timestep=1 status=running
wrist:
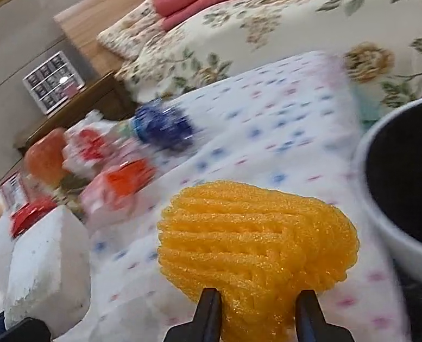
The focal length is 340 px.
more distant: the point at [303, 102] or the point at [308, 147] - the point at [303, 102]
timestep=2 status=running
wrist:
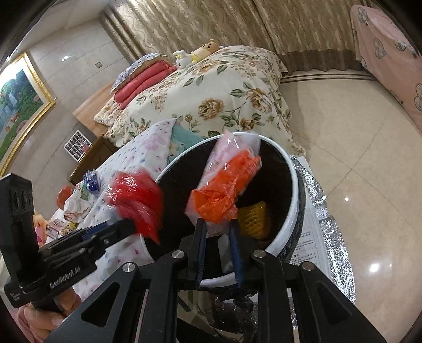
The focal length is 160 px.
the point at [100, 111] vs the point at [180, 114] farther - the point at [100, 111]
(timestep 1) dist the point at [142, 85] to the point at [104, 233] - 128.2 centimeters
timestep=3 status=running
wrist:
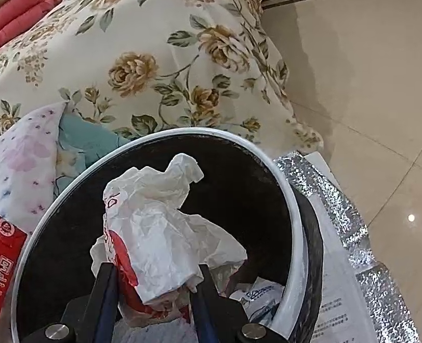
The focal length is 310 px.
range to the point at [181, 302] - 9.5 centimeters
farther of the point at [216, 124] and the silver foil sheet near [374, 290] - the point at [216, 124]
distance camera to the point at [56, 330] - 6.8 centimeters
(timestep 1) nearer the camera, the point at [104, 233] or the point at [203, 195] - the point at [203, 195]
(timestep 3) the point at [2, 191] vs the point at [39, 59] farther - the point at [39, 59]
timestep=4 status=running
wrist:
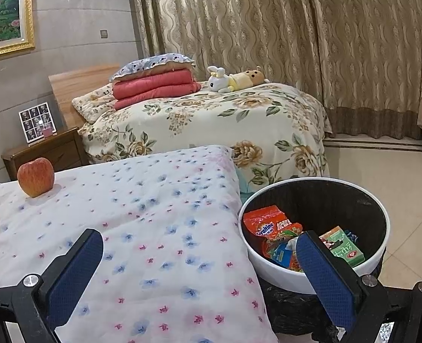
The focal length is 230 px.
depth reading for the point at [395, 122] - 149.2 centimeters
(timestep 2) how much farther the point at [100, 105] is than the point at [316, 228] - 103.7 centimeters
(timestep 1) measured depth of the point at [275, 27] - 94.0 centimeters
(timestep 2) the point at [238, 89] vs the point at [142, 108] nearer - the point at [238, 89]
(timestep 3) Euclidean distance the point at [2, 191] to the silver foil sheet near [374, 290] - 42.3 centimeters
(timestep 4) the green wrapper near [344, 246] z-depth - 22.4 centimeters
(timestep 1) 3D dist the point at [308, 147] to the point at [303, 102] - 8.8 centimeters
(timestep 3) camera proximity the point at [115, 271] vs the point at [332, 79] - the point at [115, 271]
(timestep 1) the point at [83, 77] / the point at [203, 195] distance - 168.5 centimeters
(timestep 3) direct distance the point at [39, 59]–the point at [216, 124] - 58.1 centimeters
